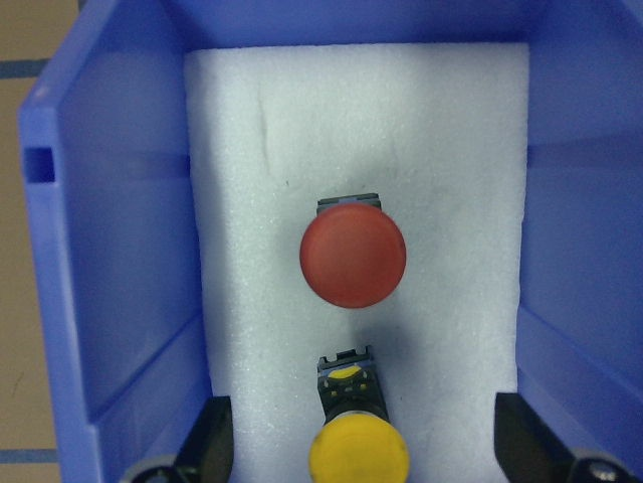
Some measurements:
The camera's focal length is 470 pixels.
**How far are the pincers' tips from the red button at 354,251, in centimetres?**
5.5 cm.

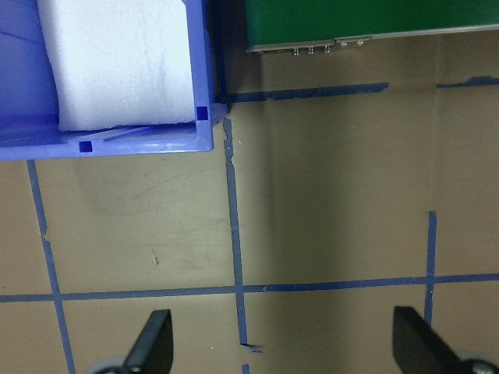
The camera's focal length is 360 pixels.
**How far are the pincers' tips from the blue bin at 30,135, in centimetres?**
31.8 cm.

